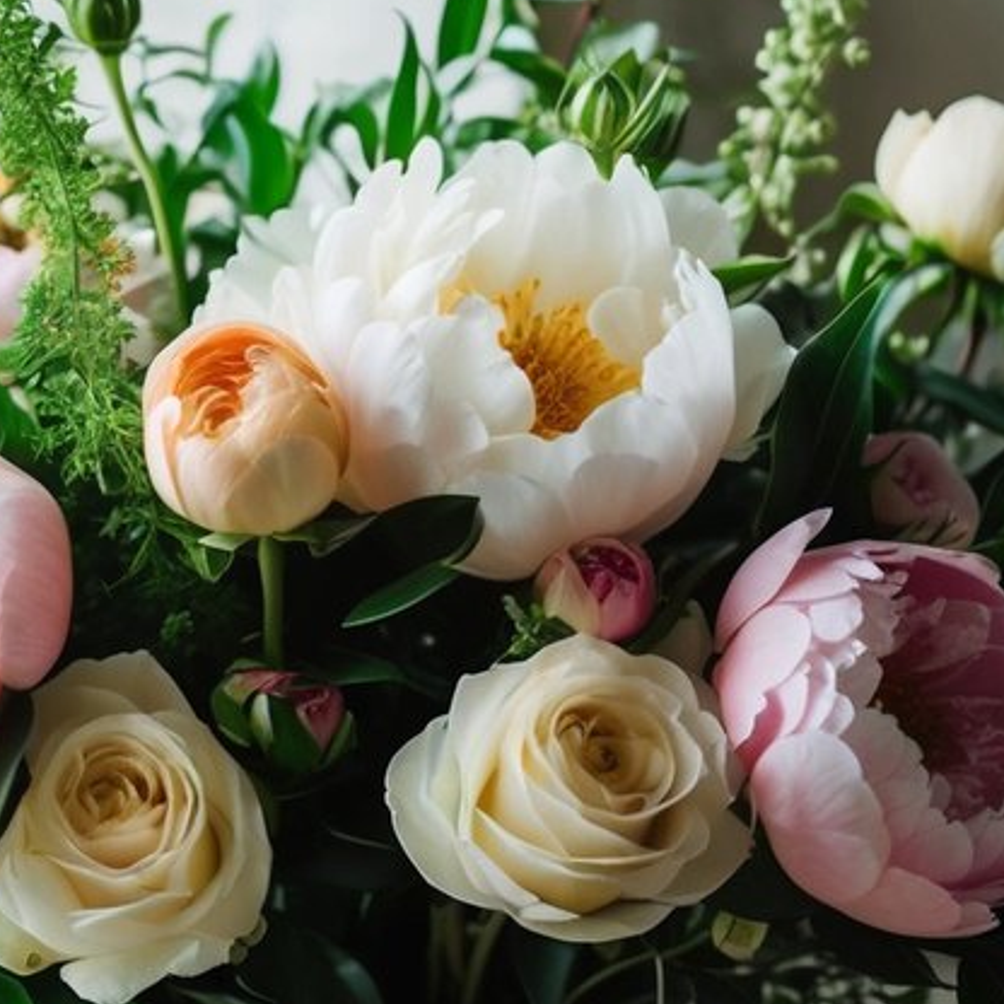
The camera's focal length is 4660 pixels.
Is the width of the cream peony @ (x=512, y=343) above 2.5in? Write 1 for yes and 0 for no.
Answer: 1
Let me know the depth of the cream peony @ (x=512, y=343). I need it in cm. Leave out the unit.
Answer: 99.7
